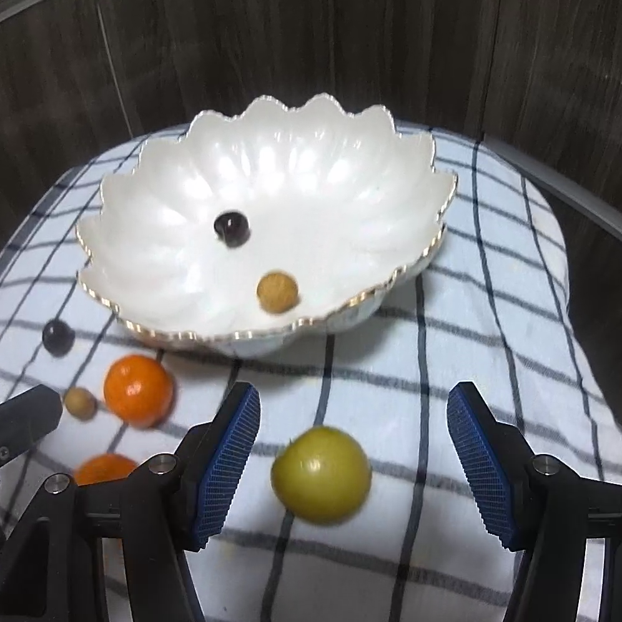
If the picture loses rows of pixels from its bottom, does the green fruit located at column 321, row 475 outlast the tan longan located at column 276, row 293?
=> no
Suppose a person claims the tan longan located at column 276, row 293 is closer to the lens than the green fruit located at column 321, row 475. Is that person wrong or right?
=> wrong
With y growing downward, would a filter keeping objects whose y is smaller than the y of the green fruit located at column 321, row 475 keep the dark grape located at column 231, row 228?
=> yes
